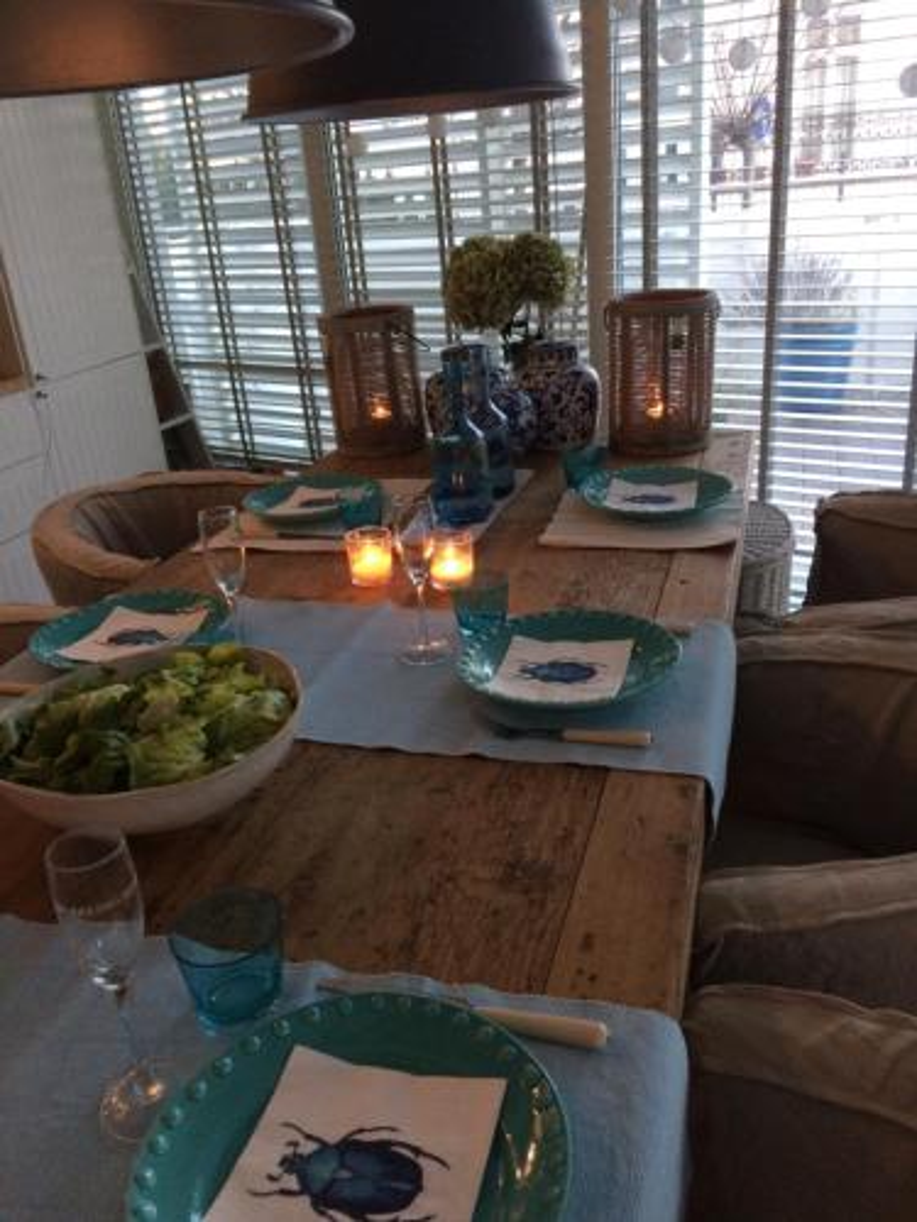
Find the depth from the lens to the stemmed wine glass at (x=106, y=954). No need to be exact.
44 in

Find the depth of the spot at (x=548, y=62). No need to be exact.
65 in

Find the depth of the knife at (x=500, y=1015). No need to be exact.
44 in

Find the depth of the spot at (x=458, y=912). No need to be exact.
48 in

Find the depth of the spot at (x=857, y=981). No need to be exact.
49 in

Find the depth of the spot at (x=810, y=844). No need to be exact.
64 in

